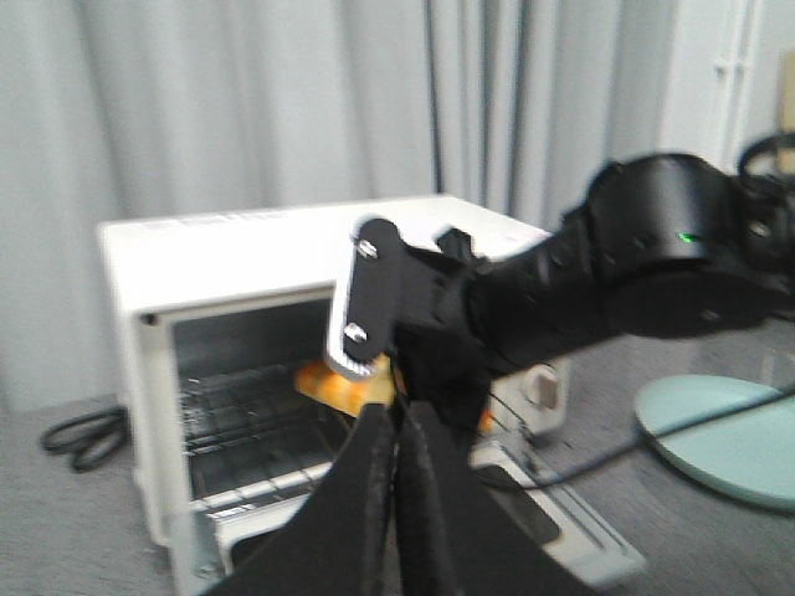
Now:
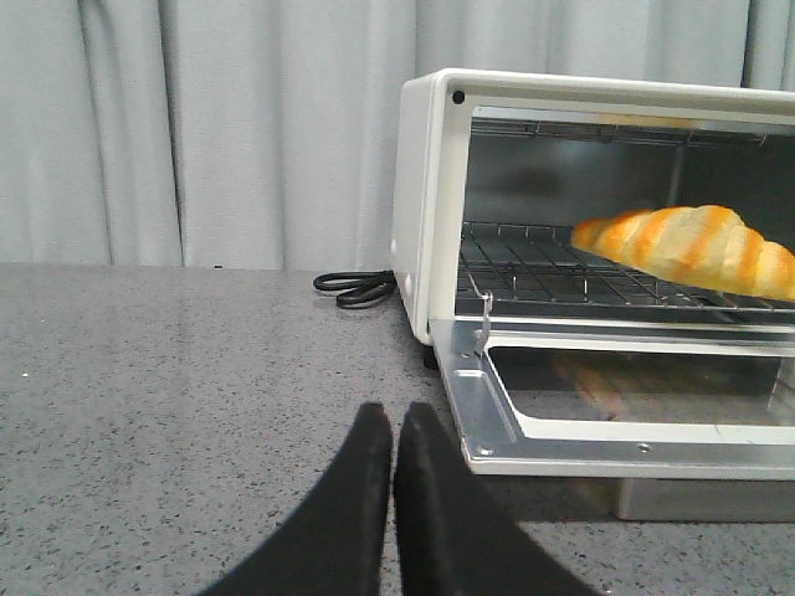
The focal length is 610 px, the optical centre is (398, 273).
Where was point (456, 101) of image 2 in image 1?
[150, 323]
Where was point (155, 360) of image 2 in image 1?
out of view
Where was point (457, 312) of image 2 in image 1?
[193, 498]
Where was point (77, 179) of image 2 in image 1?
out of view
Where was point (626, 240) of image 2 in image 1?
[341, 392]
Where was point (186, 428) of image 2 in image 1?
out of view
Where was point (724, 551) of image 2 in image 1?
out of view
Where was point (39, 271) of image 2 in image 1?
out of view
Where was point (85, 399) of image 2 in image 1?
out of view
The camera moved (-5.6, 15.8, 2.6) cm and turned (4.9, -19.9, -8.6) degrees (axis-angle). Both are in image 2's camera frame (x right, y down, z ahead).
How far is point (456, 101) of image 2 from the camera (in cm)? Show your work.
In image 1: (150, 323)
Lens distortion: small
Corrected for the turn = (150, 323) rotated by (-4.9, 19.9, 8.6) degrees = (365, 351)
Shift in y = 351 - 101 = 250 px
Pixels from centre = 351 - 273 = 78 px
Depth = (focal length * move down - pixels from centre * move ahead) / shift = (610 * 15.8 - 78 * 2.6) / 250 = (9638 - 202.8) / 250 = 9435.2 / 250 = 37.7 cm
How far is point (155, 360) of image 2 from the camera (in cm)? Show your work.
In image 1: out of view, so can't triangulate
Depth by eye ≈ 43.3 cm
